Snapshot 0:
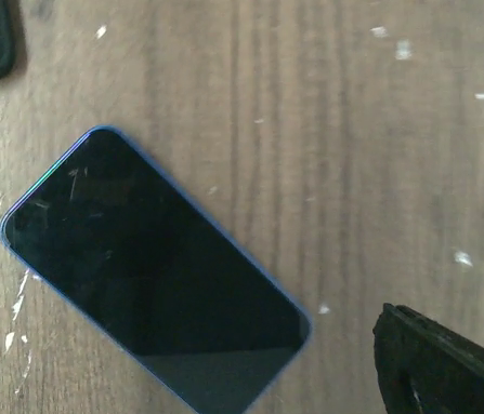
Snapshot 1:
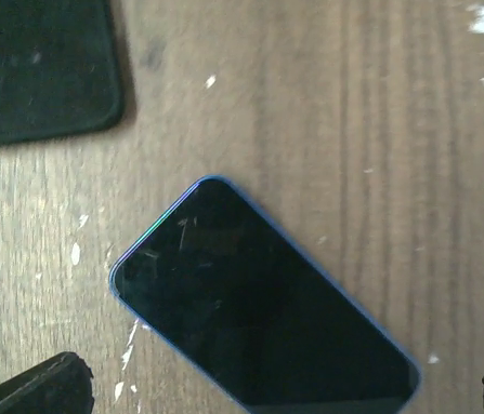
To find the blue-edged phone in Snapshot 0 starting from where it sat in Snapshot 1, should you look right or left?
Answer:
left
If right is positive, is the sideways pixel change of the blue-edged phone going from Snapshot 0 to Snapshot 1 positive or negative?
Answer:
positive
